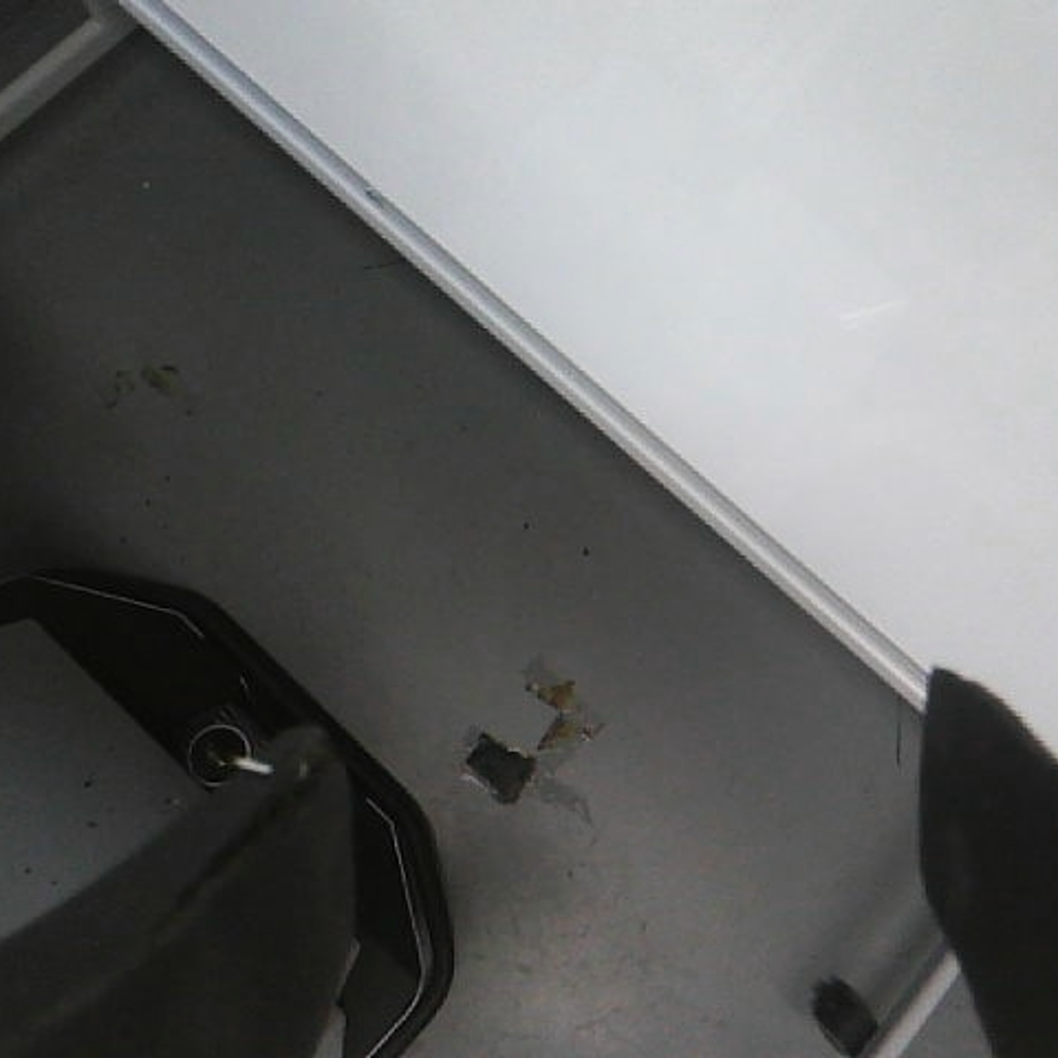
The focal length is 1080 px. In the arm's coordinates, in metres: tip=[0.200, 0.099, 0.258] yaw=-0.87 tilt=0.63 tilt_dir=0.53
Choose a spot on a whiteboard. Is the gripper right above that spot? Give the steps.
Whiteboard: pixel (948, 292)
Where the gripper would land: (520, 802)
Error right in the image ≈ 0.125 m
Error up in the image ≈ 0.156 m
Image right, in the arm's axes = (cos(yaw), sin(yaw)) = (cos(-0.87), sin(-0.87)) = (0.645, -0.764)
Image up, in the arm's axes = (-sin(yaw), cos(yaw)) = (0.764, 0.645)
Move = error right * image right + error up * image up = 0.125 * (0.645, -0.764) + 0.156 * (0.764, 0.645) = (0.200, 0.005) m
Target = tip + move = (0.200, 0.099) + (0.200, 0.005) = (0.400, 0.104) m
Distance to move = sqrt(0.200^2 + 0.005^2) = 0.200 m
Lined up (within 0.02 m)? 0.200 >= 0.02, so no
